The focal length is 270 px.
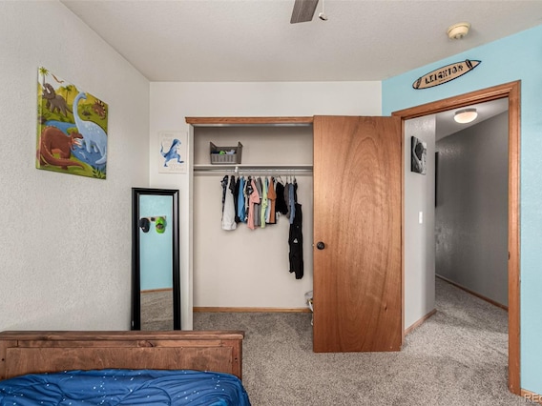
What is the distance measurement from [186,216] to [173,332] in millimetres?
1469

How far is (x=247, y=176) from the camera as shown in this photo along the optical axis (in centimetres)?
306

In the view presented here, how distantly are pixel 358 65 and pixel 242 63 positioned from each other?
943 mm

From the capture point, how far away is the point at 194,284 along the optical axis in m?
3.31

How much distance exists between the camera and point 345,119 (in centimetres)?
228

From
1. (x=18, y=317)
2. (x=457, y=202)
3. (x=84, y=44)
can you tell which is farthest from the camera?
(x=457, y=202)

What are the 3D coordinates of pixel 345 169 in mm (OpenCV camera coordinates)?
(636, -286, 2275)

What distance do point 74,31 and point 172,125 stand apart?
996 mm

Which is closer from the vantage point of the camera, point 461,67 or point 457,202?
point 461,67

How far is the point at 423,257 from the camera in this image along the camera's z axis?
287cm

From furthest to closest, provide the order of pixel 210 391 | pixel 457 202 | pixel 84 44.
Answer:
1. pixel 457 202
2. pixel 84 44
3. pixel 210 391

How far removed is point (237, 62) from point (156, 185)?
1314 mm

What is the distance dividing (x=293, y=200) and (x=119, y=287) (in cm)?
178

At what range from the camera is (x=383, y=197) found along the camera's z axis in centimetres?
229

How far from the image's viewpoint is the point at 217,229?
3280mm

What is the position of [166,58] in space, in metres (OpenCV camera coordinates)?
(-0.82, -1.14, 2.18)

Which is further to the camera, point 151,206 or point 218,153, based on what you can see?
point 218,153

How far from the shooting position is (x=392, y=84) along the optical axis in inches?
95.1

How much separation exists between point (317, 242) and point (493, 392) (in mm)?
1536

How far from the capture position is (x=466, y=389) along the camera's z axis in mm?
1805

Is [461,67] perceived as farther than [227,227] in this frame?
No

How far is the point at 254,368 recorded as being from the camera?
208 centimetres

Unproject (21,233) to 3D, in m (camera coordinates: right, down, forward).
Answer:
(-1.19, 0.15, 1.35)
